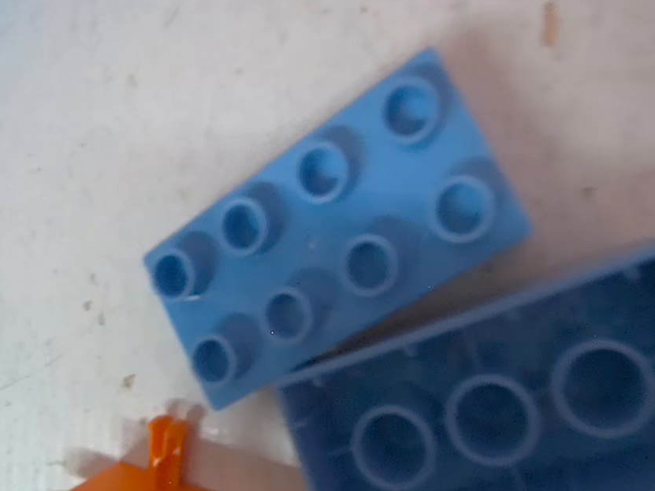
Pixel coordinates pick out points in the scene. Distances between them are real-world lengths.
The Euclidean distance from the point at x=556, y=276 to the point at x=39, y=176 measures 4.8 inches.
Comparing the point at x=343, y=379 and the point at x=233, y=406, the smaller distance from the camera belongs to the point at x=343, y=379.
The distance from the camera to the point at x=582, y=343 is 3.0 inches.
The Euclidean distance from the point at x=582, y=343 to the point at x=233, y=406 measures 3.0 inches.
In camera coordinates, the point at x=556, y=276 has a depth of 3.9 inches.
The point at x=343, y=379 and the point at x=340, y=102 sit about 2.1 inches from each other.
